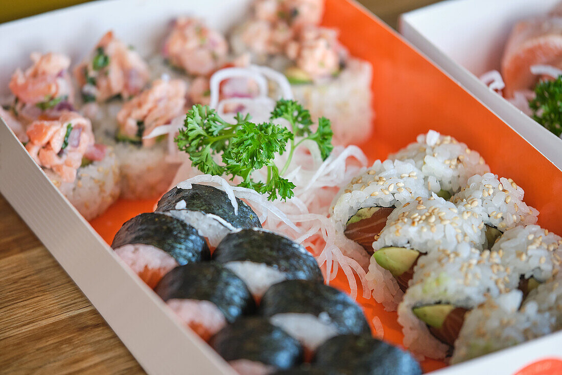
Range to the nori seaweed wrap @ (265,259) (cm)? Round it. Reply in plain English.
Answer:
Relative to the camera, the nori seaweed wrap @ (265,259) sits at a depth of 25 centimetres.
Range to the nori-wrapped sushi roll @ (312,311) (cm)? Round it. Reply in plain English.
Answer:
Relative to the camera, the nori-wrapped sushi roll @ (312,311) sits at a depth of 23 centimetres.
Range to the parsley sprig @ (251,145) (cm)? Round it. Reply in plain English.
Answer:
Relative to the camera, the parsley sprig @ (251,145) sits at a depth of 28 centimetres.
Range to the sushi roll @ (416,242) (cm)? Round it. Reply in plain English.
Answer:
Relative to the camera, the sushi roll @ (416,242) sits at a depth of 26 centimetres.
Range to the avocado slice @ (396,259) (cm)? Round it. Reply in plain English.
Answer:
Relative to the camera, the avocado slice @ (396,259) sits at a depth of 26 centimetres.
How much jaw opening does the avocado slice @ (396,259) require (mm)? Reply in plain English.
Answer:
The breadth of the avocado slice @ (396,259) is about 14 millimetres.
